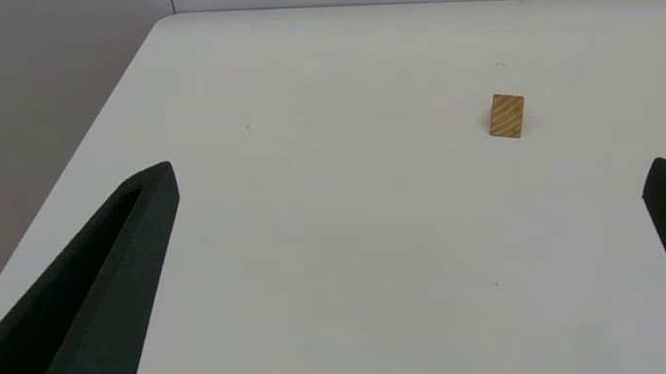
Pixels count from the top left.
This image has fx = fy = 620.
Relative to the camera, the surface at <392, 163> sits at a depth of 18.9 in.
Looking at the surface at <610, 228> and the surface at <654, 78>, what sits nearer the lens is the surface at <610, 228>.
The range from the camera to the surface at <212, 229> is 17.2 in.
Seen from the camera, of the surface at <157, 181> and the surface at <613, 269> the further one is the surface at <613, 269>.
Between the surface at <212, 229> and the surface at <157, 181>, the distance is 13.0 in.
